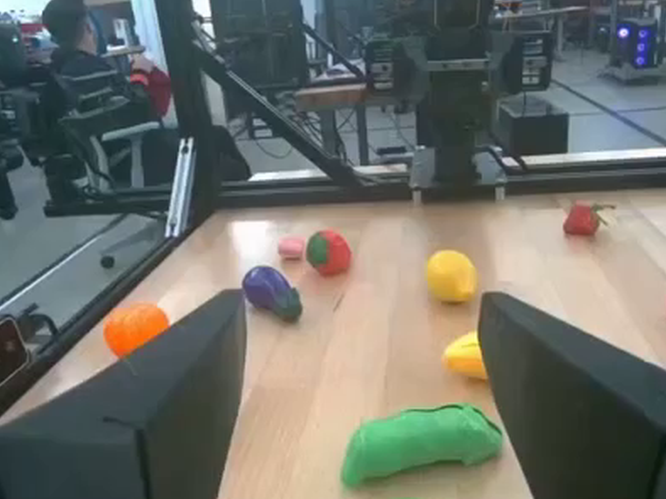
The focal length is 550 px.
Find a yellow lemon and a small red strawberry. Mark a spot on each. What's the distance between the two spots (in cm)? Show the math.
Yellow lemon: pixel (448, 269), depth ≈ 47.0 cm
Small red strawberry: pixel (584, 219), depth ≈ 57.9 cm
Gap in the image plane ≈ 17.7 cm
Depth gap = 57.9 − 47.0 = 10.9 cm
Straight-line distance = √(gap in the image plane² + depth gap²) = √(17.7² + 10.9²) = 20.8 cm
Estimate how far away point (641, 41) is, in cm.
470.3
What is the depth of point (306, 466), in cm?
32.4
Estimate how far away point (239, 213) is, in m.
0.79
